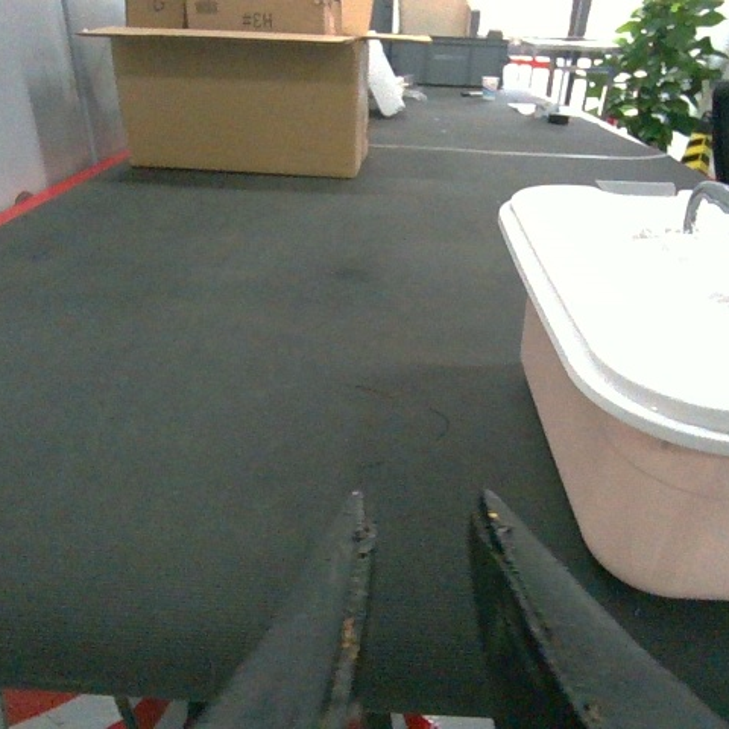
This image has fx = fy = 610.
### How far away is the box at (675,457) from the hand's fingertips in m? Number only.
0.224

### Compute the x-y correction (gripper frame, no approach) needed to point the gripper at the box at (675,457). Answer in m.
right by 0.135 and down by 0.104

